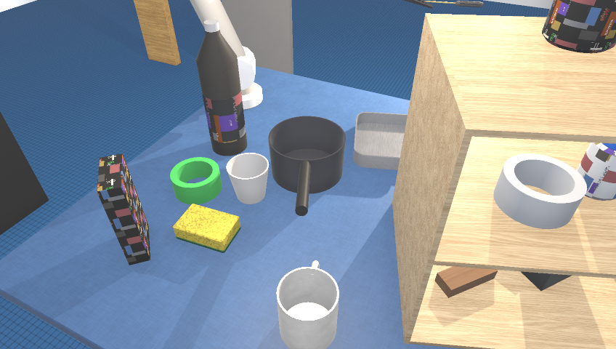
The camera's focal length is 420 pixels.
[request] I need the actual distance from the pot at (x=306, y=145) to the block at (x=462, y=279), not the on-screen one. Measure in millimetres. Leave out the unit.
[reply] 486
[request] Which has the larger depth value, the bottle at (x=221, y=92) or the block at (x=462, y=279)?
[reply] bottle
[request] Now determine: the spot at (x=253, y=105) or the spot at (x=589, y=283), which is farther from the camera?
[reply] spot at (x=253, y=105)
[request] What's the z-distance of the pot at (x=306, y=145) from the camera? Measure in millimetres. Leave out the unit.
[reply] 1026
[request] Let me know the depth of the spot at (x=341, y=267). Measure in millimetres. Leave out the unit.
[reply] 759
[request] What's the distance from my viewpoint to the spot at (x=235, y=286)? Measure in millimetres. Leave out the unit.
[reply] 727
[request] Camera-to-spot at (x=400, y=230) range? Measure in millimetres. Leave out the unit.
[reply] 750
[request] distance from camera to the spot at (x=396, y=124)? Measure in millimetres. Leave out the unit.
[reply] 1115
